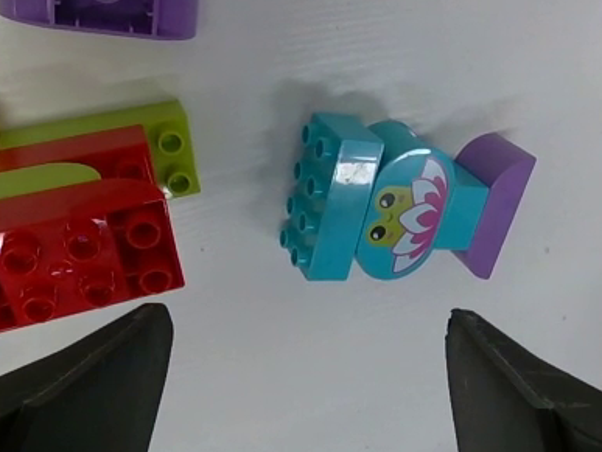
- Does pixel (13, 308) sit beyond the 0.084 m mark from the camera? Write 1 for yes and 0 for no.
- 1
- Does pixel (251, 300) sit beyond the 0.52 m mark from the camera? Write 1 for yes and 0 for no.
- 0
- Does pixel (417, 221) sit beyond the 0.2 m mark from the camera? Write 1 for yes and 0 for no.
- 1
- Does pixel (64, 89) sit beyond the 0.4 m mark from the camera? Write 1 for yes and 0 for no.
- 0
